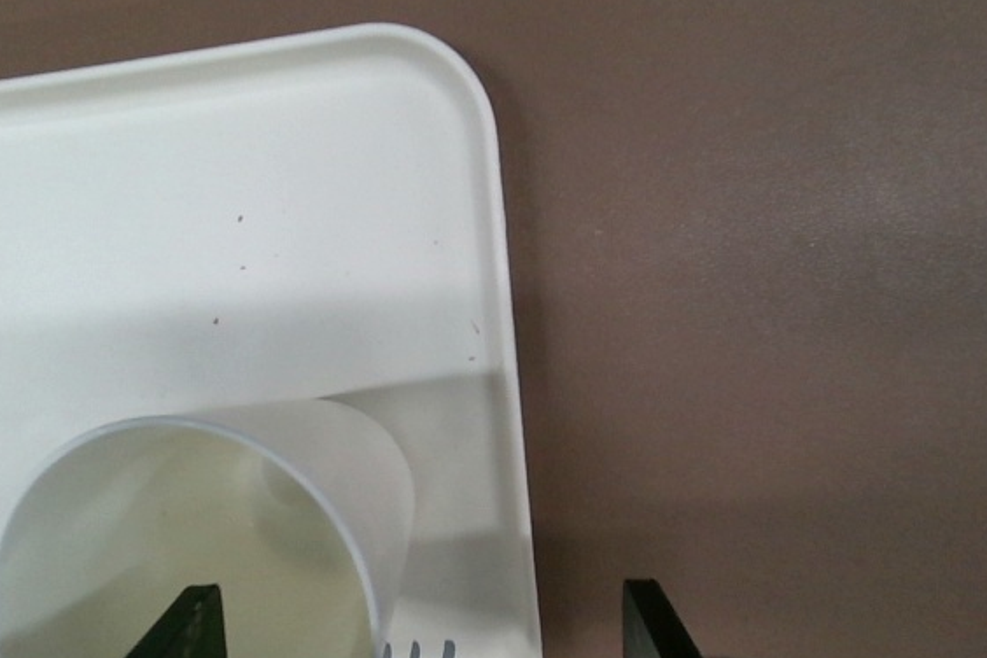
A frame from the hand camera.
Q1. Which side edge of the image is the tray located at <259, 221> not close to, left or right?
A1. right

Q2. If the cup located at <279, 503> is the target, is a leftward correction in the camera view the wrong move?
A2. no

